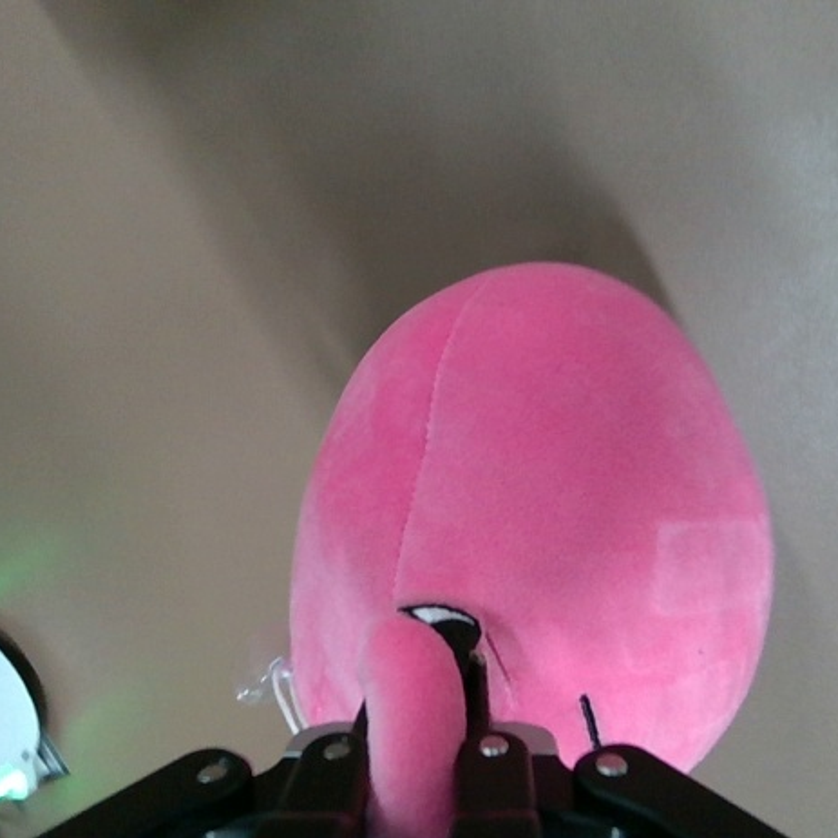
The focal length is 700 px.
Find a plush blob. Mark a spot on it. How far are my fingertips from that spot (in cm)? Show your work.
Where the fingertips would meet: pixel (432, 692), depth ≈ 16.4 cm
Plush blob: pixel (533, 469), depth ≈ 17.6 cm
Ahead = object depth − fingertip depth = 17.6 − 16.4 = 1.2 cm
Right of the fingertips ≈ 2.4 cm
Down from the fingertips ≈ -5.2 cm
Distance = √(ahead² + right² + down²) = √(1.2² + 2.4² + (-5.2)²) = 5.9 cm
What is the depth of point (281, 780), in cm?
11.6
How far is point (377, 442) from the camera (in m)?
0.19
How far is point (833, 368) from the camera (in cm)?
30.5
